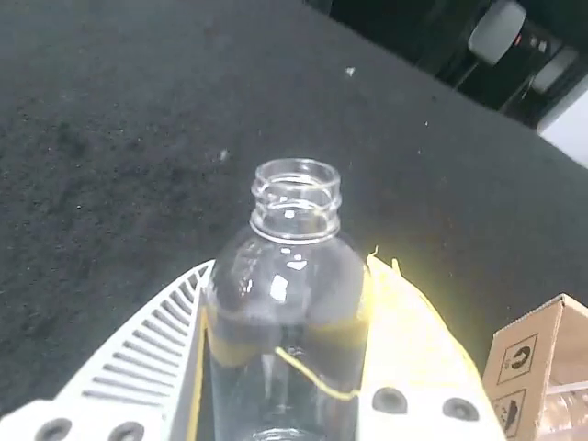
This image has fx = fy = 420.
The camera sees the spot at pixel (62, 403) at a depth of 0.076 m.
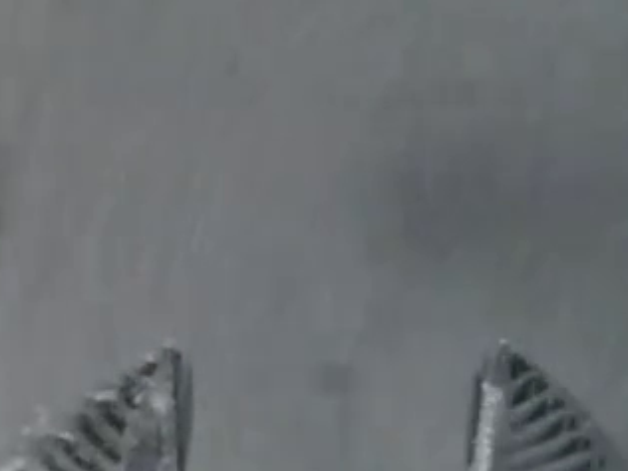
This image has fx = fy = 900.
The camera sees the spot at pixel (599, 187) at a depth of 0.176 m.
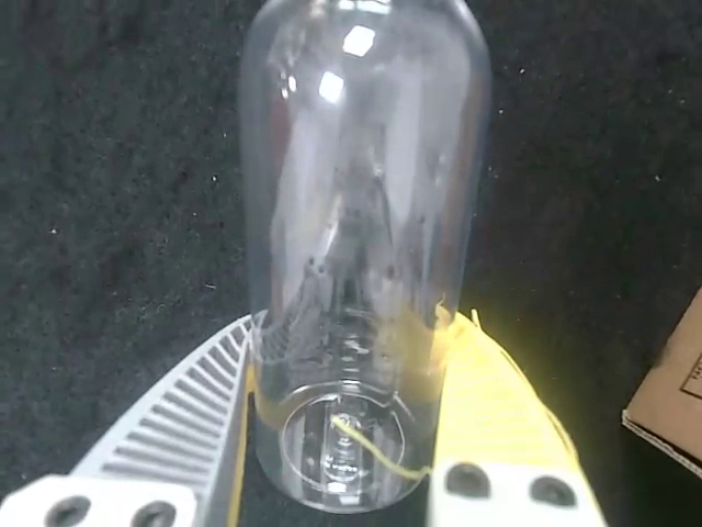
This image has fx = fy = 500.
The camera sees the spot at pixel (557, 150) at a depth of 0.145 m.
